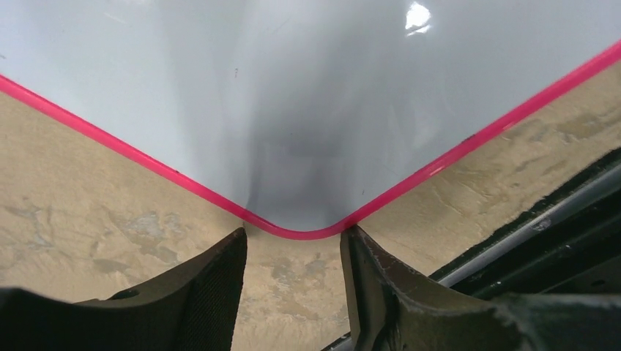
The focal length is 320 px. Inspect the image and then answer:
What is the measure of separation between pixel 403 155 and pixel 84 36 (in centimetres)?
10.4

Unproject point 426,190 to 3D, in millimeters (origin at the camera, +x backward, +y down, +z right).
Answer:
(-128, 5, 45)

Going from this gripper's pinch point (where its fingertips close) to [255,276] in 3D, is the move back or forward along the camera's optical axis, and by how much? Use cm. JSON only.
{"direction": "forward", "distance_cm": 3.0}

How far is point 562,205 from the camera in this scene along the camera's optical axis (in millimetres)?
137

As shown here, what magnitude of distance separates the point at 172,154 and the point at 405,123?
8.4cm

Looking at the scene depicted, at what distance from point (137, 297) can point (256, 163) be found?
0.203 ft

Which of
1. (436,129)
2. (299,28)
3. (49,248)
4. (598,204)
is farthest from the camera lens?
(49,248)

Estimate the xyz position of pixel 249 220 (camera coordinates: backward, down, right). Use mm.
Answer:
(-142, 19, -30)

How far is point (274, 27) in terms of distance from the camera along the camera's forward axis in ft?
0.28

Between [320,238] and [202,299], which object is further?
[320,238]

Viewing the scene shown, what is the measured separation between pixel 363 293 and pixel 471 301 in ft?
0.16

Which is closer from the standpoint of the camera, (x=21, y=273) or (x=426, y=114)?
(x=426, y=114)

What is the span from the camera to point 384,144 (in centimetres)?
11.1

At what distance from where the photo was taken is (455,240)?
5.98 inches

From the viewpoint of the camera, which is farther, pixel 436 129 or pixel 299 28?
pixel 436 129

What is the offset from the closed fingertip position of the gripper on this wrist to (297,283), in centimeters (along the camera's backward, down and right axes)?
(-3.4, 3.7, -0.2)

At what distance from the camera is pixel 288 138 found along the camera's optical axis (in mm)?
109

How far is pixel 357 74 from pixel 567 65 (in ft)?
0.20

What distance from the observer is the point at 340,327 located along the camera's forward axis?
227mm

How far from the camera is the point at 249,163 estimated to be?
117mm

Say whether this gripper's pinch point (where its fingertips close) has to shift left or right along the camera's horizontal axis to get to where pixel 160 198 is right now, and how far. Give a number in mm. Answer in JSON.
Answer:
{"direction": "left", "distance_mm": 58}

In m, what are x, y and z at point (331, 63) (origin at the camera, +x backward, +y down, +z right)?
(-0.091, -0.033, 0.005)

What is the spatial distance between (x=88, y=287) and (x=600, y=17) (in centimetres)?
26.1

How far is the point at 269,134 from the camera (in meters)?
0.11

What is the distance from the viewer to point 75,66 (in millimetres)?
92

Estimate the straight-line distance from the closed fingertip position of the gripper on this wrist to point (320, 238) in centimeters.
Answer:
1.2

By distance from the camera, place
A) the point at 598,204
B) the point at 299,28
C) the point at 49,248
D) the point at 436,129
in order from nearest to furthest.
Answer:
the point at 299,28 < the point at 436,129 < the point at 598,204 < the point at 49,248
